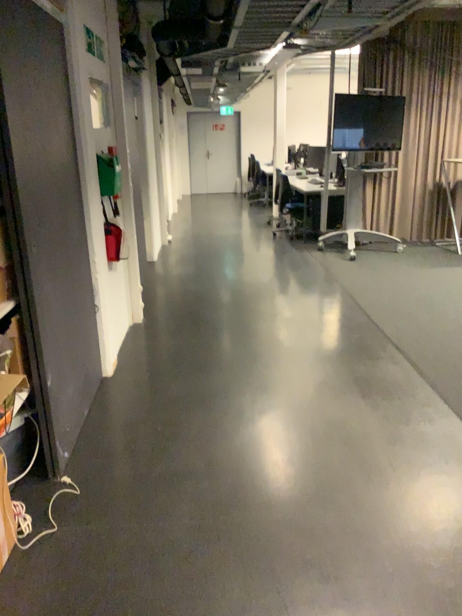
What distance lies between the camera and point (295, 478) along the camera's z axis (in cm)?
232

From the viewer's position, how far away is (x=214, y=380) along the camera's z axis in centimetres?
329

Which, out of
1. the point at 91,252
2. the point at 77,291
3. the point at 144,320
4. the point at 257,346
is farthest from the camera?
the point at 144,320

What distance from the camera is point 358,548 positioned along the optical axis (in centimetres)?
193

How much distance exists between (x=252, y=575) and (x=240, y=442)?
831mm

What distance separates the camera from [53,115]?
2355mm

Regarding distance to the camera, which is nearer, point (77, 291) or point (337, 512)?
point (337, 512)

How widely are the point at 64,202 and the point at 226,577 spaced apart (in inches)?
70.0

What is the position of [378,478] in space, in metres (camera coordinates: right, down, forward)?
(0.66, 0.80, 2.31)

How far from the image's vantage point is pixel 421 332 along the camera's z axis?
3990 millimetres

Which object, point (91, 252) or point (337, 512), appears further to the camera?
point (91, 252)

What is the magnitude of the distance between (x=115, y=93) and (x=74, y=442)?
233 centimetres

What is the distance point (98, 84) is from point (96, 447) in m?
2.14

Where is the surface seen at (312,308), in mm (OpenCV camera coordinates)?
(746, 61, 4633)

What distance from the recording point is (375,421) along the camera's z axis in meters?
2.78

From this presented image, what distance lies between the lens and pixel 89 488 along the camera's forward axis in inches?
90.0

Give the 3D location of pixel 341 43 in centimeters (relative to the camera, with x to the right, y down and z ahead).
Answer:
(91, -210, 418)

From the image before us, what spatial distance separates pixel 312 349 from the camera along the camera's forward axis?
3758 mm

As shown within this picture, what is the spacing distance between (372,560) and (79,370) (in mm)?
1617

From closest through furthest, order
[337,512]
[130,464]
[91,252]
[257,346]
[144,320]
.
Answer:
1. [337,512]
2. [130,464]
3. [91,252]
4. [257,346]
5. [144,320]

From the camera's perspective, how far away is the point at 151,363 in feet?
11.7

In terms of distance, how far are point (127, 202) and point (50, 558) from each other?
8.79ft

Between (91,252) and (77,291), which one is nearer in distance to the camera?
(77,291)
